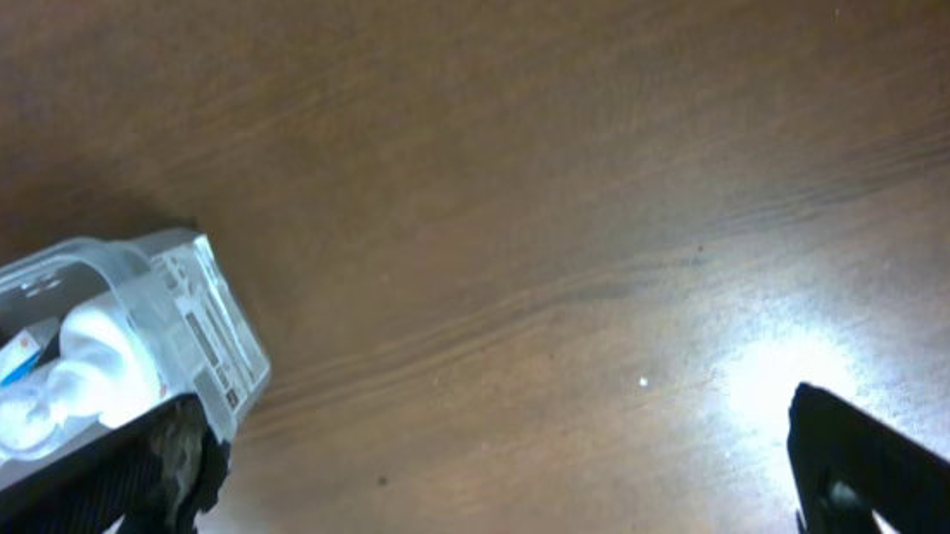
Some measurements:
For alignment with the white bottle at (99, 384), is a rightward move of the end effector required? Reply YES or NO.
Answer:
NO
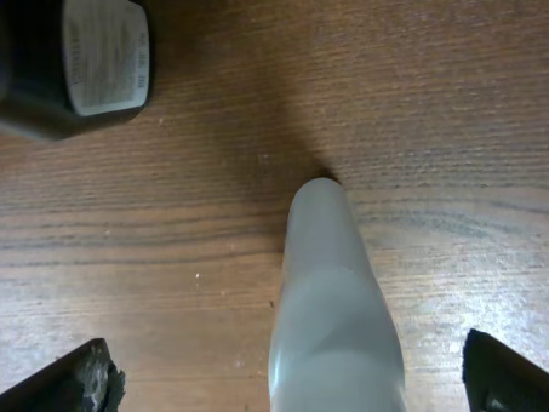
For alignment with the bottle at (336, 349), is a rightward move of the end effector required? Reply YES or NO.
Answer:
YES
